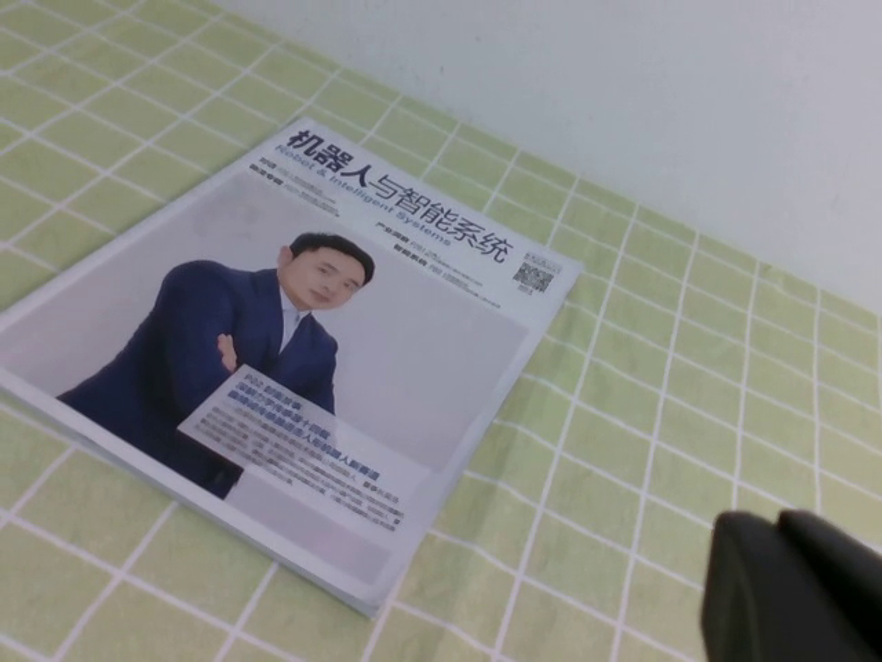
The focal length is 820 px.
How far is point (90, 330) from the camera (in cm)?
38.7
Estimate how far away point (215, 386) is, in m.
0.39
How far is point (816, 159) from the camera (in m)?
0.56
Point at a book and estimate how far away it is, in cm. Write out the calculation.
Location: (298, 348)
Opposite edges: (124, 233), (478, 443)
Apparent size = sqrt((478 - 124)^2 + (443 - 233)^2) = 412 px
Actual size: about 21.6 cm
Depth = focal length * actual size / apparent size = 820 * 21.6 / 412 = 43.0 cm
